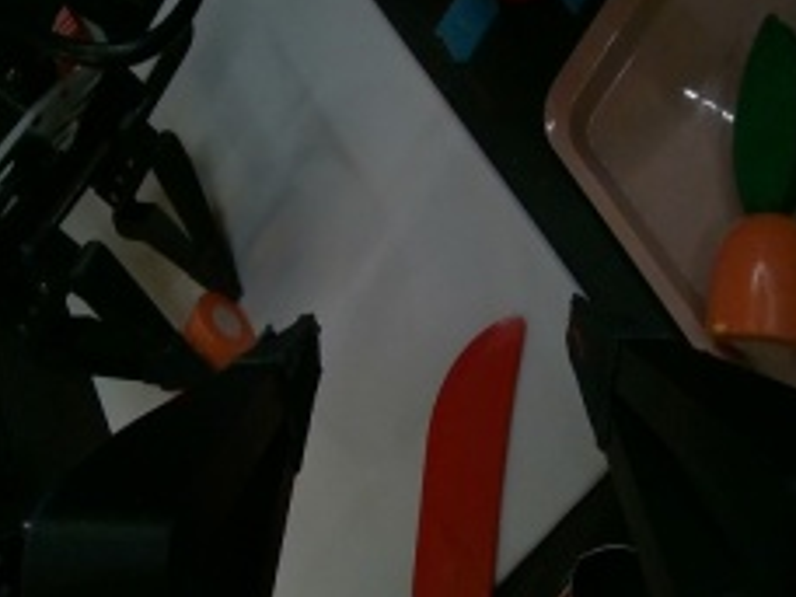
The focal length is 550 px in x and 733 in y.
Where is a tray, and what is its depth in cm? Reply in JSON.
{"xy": [665, 71], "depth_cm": 26.8}
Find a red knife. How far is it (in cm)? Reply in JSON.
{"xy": [466, 504], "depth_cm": 28.1}
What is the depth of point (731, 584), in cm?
10.2
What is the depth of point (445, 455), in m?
0.289
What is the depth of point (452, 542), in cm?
28.3
